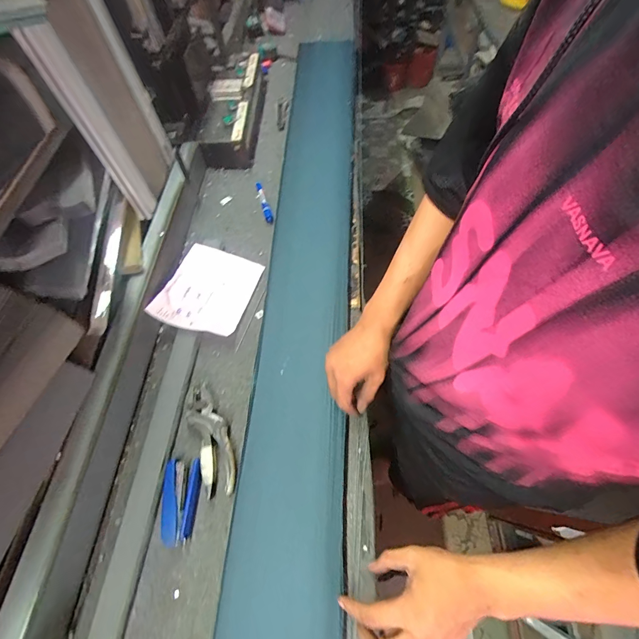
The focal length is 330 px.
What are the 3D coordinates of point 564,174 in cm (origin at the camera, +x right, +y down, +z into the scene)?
(15.2, -9.0, 20.3)

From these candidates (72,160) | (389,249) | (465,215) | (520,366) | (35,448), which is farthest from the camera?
(389,249)

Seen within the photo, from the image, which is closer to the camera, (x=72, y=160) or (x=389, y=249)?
(x=72, y=160)

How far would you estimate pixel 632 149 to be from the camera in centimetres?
17.0

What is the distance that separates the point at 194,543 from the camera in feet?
1.521

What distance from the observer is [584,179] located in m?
0.193

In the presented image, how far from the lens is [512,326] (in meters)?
0.252

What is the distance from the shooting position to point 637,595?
28.7cm

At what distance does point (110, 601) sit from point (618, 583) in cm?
57.5

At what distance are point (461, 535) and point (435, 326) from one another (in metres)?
1.263

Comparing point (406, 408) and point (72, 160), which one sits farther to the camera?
point (72, 160)

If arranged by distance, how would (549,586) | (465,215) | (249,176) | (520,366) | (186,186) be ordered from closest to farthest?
(520,366), (465,215), (549,586), (186,186), (249,176)

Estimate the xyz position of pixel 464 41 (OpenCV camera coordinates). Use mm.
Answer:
(613, -1173, 1381)

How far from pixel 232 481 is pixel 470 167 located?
1.777 feet

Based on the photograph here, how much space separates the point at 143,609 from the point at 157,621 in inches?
1.00

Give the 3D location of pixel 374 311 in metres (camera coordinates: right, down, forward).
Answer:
(0.081, -0.011, 0.485)

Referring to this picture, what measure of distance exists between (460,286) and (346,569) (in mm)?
406

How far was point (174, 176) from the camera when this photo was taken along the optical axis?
741 millimetres

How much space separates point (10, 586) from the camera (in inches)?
14.77

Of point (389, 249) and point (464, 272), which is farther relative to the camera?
point (389, 249)

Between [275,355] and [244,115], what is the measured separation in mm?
678

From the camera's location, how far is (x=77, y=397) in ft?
1.602

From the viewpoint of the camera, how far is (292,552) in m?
0.457
